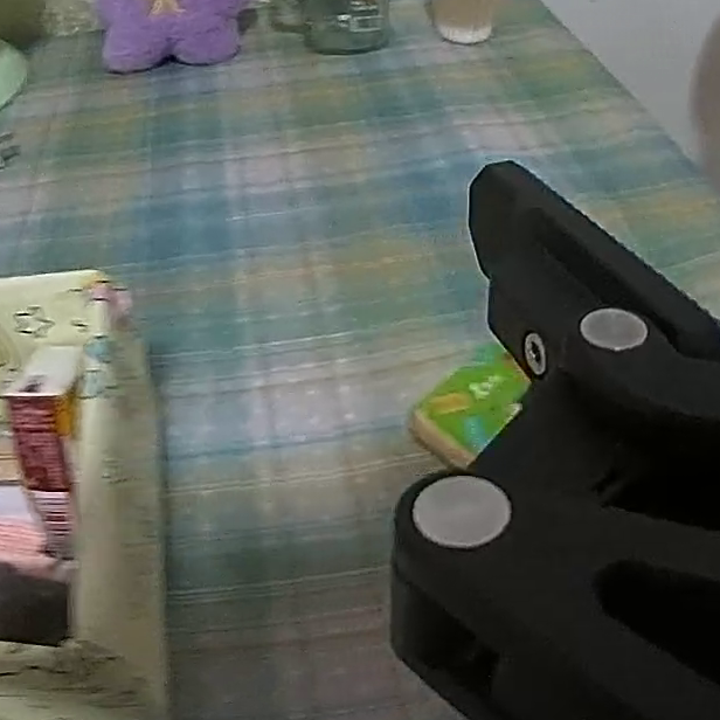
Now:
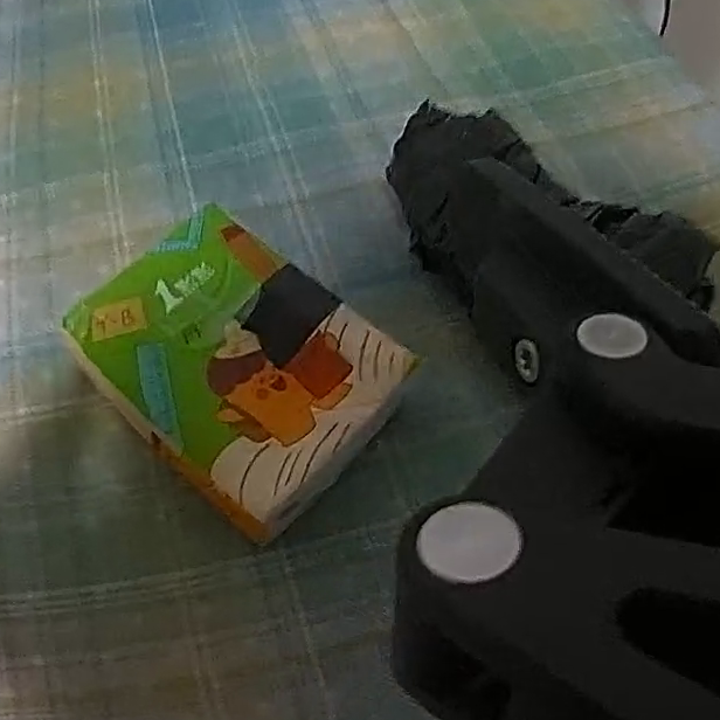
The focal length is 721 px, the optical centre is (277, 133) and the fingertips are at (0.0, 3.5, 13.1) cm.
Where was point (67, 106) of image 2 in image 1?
[369, 275]
